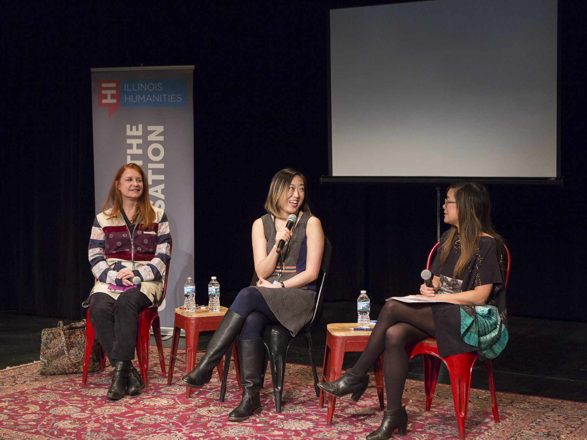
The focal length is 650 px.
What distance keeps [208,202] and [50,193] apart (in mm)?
1592

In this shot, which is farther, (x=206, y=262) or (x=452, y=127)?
(x=206, y=262)

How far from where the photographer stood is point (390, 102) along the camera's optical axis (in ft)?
16.4

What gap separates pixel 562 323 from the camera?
5620mm

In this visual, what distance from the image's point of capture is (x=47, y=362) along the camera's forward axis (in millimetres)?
3782

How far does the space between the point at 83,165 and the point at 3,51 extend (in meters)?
1.38

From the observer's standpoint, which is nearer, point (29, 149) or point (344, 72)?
point (344, 72)

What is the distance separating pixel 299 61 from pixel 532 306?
3.20 metres

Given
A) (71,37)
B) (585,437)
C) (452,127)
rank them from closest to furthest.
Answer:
1. (585,437)
2. (452,127)
3. (71,37)

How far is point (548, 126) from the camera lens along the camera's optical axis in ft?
14.7

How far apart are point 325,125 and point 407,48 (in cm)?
175

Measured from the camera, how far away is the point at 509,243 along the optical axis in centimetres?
582

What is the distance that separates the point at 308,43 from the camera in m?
6.43

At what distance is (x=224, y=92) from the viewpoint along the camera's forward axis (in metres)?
6.61

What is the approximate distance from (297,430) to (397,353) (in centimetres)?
55

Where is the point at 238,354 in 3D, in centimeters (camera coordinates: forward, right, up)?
(330, -28, -68)

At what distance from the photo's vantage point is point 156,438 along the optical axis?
107 inches

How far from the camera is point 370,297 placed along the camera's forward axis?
6.47 meters

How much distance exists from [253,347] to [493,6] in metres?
3.03

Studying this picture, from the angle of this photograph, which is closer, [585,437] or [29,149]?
[585,437]

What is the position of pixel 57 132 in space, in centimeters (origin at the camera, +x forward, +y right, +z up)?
(588, -215, 80)

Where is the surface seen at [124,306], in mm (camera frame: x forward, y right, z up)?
(3436, -902, -459)

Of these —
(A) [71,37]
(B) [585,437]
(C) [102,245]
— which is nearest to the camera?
(B) [585,437]
